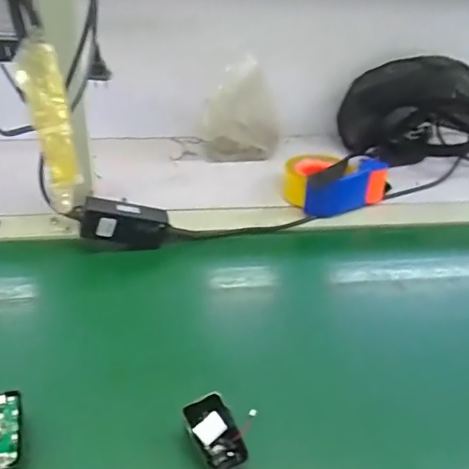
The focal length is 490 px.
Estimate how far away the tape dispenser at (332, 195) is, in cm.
78.8
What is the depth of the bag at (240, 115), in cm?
85.9
